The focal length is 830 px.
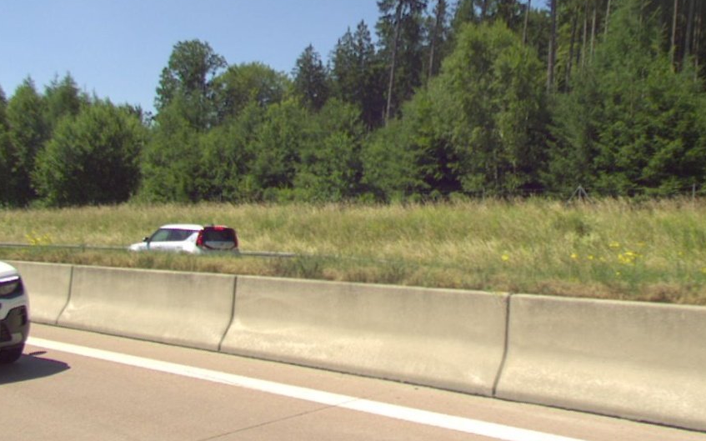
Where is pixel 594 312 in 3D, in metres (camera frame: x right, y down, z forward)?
(1.85, 0.68, 6.38)

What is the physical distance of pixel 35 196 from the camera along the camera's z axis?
2988 inches

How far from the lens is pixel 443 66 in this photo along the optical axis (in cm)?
4678

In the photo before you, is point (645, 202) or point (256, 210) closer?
point (645, 202)

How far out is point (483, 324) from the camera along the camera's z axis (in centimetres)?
701

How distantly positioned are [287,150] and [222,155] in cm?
512

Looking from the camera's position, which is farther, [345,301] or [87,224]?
[87,224]

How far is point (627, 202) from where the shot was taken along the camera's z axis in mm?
37879

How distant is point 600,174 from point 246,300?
32.3 metres

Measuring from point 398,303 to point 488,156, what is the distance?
127 ft

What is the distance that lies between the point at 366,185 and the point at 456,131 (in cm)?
816

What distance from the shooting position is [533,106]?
143 ft

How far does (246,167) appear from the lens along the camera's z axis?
190ft

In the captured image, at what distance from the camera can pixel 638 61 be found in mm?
43659

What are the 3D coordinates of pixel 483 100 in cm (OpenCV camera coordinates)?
(713, -639, 4531)

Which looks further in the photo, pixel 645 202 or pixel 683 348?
pixel 645 202

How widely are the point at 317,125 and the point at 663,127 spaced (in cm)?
2917

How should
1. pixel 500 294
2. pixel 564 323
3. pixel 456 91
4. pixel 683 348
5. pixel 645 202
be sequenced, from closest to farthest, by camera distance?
pixel 683 348 < pixel 564 323 < pixel 500 294 < pixel 645 202 < pixel 456 91

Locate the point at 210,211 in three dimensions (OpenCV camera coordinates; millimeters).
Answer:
(-9635, -640, 56292)

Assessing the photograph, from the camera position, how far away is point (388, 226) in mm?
38991

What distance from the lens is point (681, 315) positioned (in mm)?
5990

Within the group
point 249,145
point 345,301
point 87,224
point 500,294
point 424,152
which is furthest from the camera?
point 249,145

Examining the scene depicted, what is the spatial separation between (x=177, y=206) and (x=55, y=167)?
13.1 meters
